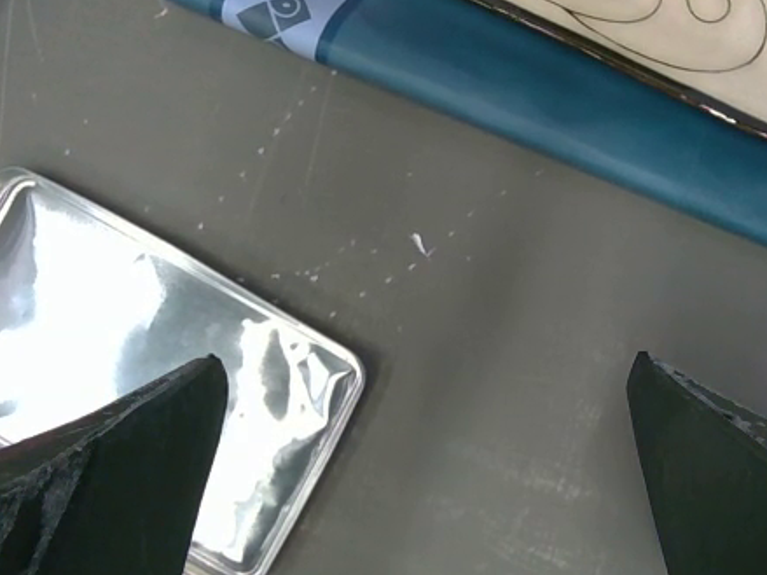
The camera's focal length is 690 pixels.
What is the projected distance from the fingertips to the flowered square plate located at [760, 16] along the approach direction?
7.5 inches
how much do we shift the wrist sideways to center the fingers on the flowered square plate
Right 5.5 inches
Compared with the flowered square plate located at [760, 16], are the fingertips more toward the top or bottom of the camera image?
Bottom
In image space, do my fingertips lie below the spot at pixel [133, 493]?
No
